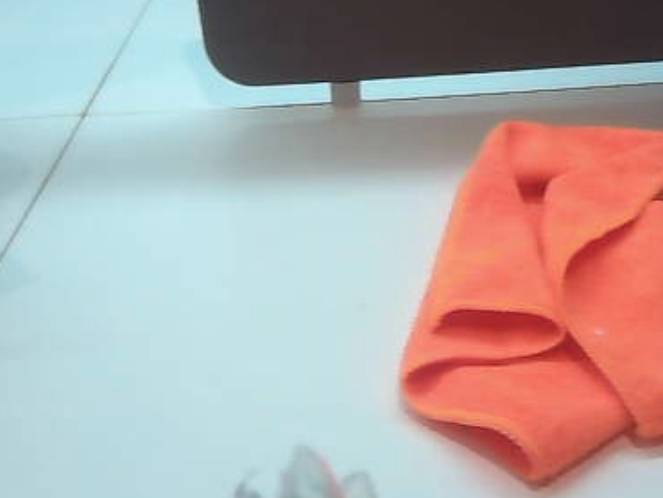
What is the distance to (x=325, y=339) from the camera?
375 mm

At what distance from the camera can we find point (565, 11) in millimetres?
580

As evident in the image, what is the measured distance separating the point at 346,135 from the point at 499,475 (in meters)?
0.320

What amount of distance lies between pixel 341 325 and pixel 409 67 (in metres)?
0.278

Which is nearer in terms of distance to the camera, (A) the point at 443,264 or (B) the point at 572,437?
(B) the point at 572,437

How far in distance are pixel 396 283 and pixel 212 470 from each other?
0.141 metres

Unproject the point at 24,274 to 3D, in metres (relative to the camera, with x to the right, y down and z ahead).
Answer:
(-0.162, 0.014, 0.436)

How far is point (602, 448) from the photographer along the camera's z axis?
30.9 centimetres

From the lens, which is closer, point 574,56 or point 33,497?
point 33,497

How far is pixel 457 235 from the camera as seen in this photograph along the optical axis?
41.6 centimetres

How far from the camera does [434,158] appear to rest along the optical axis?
1.739ft

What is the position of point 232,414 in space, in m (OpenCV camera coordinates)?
(-0.041, 0.068, 0.337)

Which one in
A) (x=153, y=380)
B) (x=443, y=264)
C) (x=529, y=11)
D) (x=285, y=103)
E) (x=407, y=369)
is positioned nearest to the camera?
(x=407, y=369)

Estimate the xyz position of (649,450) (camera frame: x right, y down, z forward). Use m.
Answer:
(0.119, 0.076, 0.307)

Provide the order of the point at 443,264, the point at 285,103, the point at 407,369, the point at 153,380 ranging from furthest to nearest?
the point at 285,103
the point at 443,264
the point at 153,380
the point at 407,369

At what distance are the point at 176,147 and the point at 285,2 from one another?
0.418ft

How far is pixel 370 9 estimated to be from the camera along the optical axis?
57.1cm

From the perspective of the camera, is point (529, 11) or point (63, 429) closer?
point (63, 429)

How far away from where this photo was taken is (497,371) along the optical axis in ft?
1.082

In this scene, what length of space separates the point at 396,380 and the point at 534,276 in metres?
0.080

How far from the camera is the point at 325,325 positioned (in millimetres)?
385

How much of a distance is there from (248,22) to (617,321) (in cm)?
34.5

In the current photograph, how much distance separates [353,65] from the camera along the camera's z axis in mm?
594
